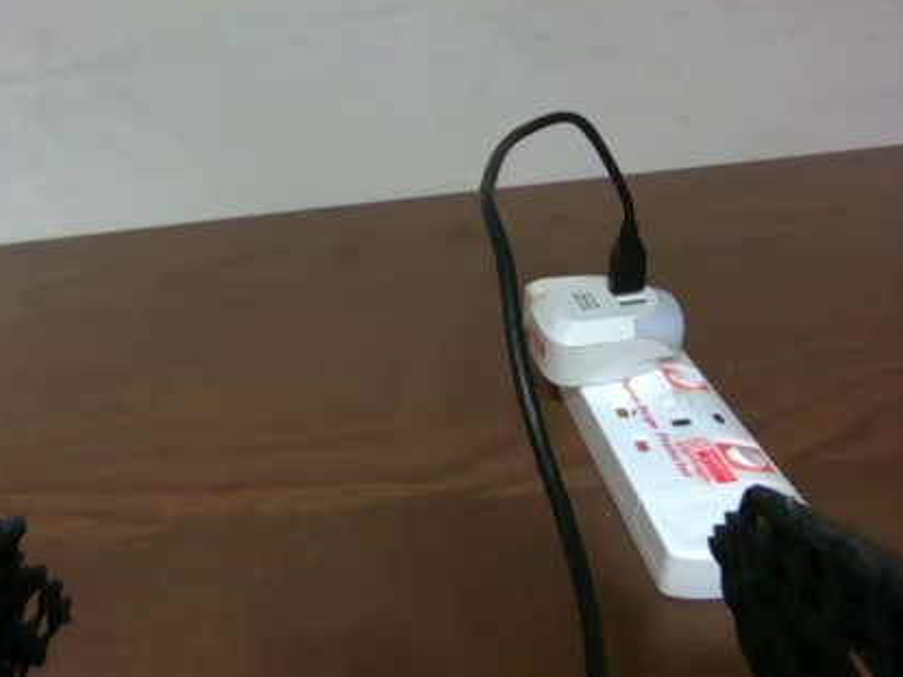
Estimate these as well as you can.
measured fingertip distance to the strip at [675, 458] ... 24 centimeters
left or right from the jaws to the white adapter at [599, 321] ... right
camera-to-white adapter at [599, 321] distance ... 33 centimeters
